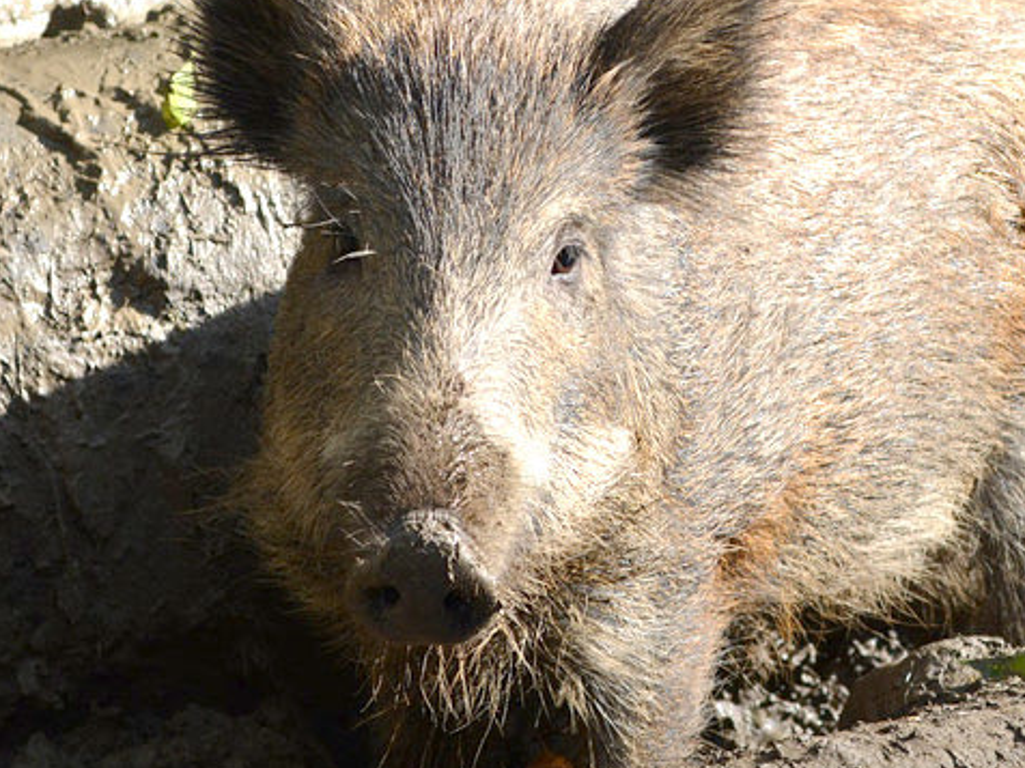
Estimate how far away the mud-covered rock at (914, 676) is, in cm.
404.7
